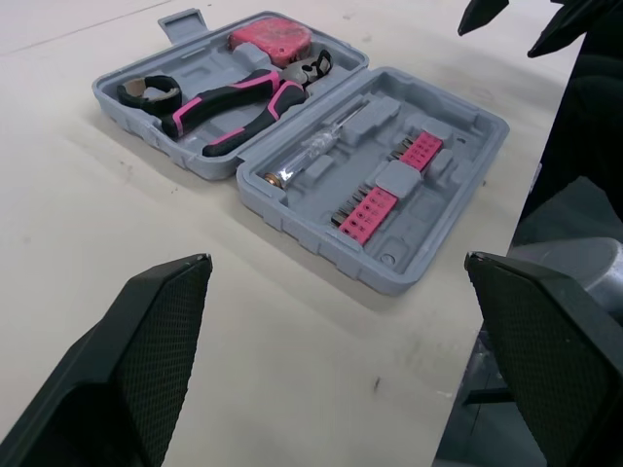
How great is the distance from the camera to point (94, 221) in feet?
0.687

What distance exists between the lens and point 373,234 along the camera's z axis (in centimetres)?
21.4

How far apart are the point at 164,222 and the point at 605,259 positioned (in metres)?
0.346

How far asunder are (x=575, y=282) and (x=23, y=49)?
0.406 meters

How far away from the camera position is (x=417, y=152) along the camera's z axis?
0.259m

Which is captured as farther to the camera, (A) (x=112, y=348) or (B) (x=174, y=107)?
(B) (x=174, y=107)

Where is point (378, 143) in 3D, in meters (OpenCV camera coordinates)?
(0.049, -0.063, 0.271)

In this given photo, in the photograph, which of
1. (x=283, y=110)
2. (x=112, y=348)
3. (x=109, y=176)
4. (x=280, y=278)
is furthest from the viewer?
(x=283, y=110)

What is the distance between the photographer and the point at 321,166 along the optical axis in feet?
0.804

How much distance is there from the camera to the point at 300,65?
12.22 inches

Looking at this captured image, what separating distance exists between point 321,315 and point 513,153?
22.4cm

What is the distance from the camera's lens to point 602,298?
0.999 ft

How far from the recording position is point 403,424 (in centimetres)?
16.5

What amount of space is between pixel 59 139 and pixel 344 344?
0.733 ft

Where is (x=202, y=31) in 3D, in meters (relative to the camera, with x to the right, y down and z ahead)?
(-0.089, -0.168, 0.317)

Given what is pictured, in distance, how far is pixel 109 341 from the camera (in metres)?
0.061

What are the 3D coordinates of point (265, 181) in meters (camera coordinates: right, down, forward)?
(-0.025, -0.029, 0.217)

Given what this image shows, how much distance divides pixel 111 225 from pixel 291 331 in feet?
0.379

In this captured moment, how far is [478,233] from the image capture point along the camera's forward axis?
0.794ft

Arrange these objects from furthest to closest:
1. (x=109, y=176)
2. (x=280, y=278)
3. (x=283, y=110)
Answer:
(x=283, y=110) → (x=109, y=176) → (x=280, y=278)

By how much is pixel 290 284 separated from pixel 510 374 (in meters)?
0.128

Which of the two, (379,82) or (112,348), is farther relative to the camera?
(379,82)

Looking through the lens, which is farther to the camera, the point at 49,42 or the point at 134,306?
the point at 49,42
